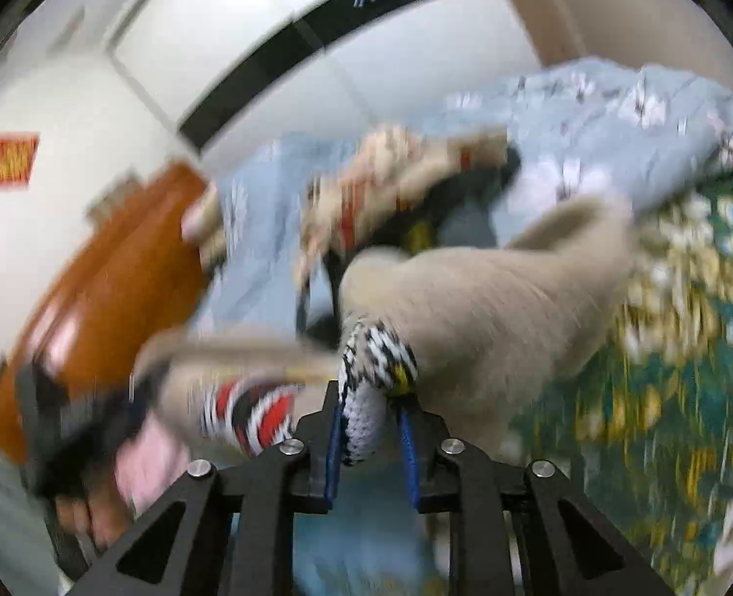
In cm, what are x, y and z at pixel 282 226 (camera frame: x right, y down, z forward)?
(-27.6, -23.5, 94.6)

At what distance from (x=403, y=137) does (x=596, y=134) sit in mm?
386

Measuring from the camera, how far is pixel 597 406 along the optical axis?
0.23 metres

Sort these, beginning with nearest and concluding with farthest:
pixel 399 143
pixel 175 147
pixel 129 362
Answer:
pixel 399 143, pixel 129 362, pixel 175 147

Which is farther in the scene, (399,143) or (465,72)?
(465,72)

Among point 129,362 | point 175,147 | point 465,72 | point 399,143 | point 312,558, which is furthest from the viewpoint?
point 175,147

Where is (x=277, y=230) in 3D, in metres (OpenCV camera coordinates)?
(-0.286, -0.219, 0.932)

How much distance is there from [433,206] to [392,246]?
84 mm

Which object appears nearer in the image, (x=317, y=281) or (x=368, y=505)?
(x=368, y=505)

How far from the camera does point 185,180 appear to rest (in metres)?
1.32

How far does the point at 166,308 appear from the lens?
3.514 feet

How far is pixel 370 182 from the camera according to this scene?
0.41 meters

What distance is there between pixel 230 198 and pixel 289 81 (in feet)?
2.75

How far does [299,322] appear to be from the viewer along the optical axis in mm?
529

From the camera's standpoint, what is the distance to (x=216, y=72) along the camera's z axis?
1.20m

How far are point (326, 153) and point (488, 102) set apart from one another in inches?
27.62

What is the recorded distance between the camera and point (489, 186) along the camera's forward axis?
42.7 cm

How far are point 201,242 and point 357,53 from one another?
48.29 inches

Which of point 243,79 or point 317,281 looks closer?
point 317,281

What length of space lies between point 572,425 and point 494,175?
374 mm

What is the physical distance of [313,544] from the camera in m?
0.30

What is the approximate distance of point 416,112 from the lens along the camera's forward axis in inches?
44.04

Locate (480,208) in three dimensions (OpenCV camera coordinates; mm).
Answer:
(165, -131, 402)
